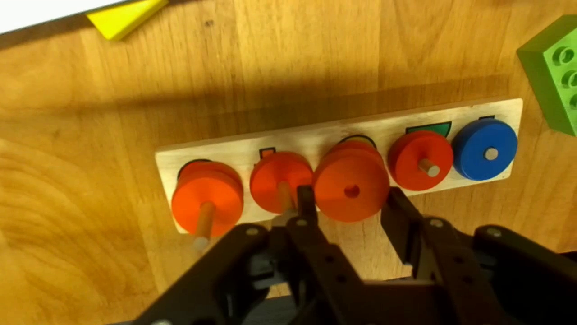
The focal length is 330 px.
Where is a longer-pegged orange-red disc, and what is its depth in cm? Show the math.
Position in the image: (275, 178)
Edges: (262, 208), (296, 153)
Span in the image = √((296 - 262)² + (208 - 153)²) = 65 px
Real span ≈ 3.6 cm
Distance = focal length · real span / span in the image = 330 · 3.6 / 65 = 18.3 cm
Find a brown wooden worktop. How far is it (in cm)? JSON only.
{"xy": [293, 49], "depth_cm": 17.6}
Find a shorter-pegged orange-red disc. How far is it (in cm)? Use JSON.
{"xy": [410, 155], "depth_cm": 17.8}
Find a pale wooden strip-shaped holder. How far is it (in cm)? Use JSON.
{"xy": [383, 131], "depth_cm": 18.2}
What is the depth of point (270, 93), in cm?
18.3
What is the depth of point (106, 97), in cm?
17.4
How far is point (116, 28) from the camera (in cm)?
14.7
